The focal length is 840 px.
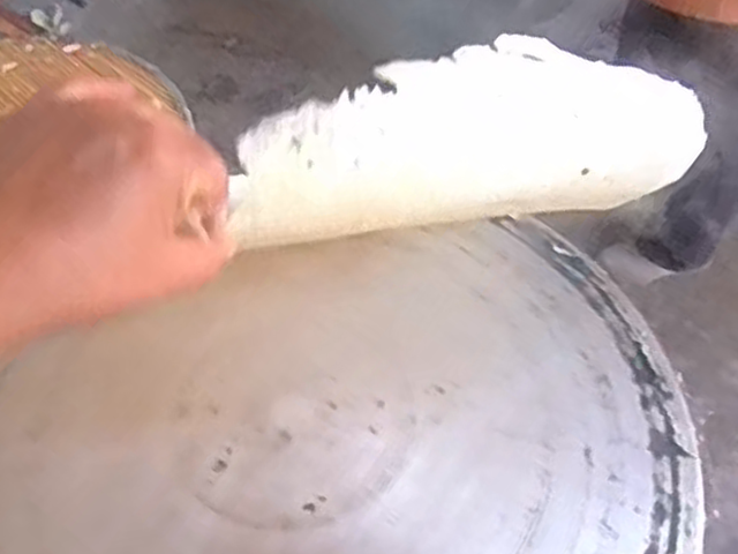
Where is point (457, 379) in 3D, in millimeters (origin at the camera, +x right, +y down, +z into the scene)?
(74, 86, 700)

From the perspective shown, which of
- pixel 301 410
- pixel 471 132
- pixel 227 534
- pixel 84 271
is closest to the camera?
pixel 84 271

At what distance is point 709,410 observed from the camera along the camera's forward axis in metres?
1.505

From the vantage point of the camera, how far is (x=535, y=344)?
0.724 metres

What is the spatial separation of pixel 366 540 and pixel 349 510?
0.084 feet

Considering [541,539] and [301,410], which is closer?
[541,539]

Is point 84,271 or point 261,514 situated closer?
point 84,271

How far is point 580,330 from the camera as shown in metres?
0.734

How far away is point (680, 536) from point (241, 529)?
32.5 centimetres

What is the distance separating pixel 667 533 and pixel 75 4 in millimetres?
2420

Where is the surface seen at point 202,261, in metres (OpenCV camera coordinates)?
(-0.062, -0.006, 0.313)

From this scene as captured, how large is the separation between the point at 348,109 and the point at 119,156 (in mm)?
104

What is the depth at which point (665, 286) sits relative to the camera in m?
1.649

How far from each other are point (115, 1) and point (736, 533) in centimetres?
225.8

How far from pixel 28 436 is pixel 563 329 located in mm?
453

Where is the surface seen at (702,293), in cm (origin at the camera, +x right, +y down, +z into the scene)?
(65.9, 3.3, 164.5)

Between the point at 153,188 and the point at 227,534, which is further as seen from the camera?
the point at 227,534

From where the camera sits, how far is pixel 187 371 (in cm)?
72.4

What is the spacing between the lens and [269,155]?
329 mm

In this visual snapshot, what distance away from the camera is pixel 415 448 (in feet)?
2.140

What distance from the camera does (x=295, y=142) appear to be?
1.091 feet

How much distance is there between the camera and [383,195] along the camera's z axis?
0.390 meters

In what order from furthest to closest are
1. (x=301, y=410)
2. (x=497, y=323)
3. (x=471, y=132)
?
(x=497, y=323)
(x=301, y=410)
(x=471, y=132)
